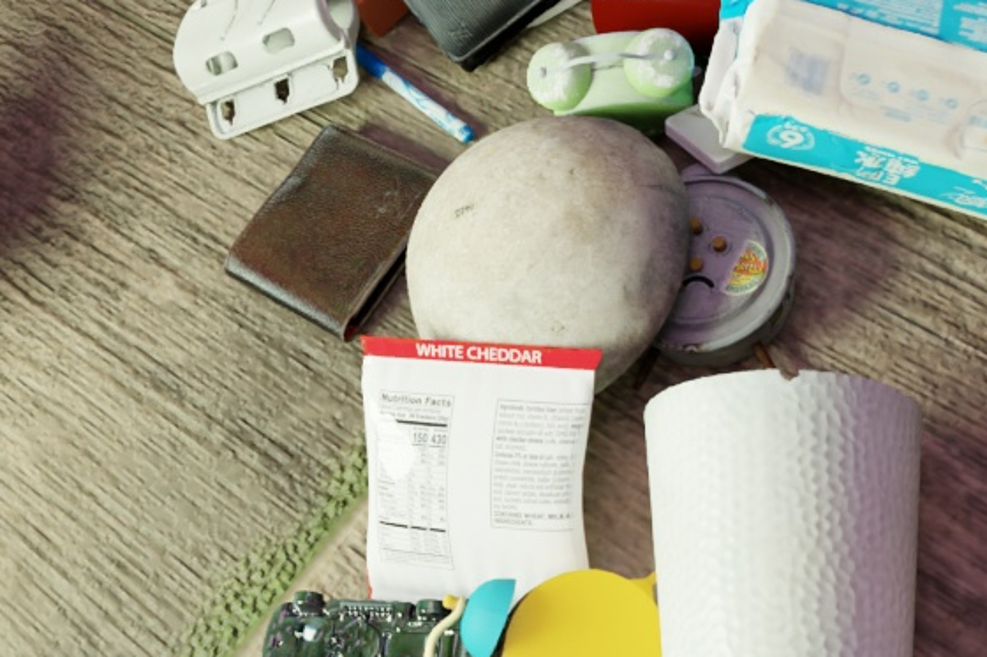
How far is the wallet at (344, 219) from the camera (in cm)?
97.8
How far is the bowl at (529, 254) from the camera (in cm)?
87.1
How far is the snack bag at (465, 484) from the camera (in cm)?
83.6
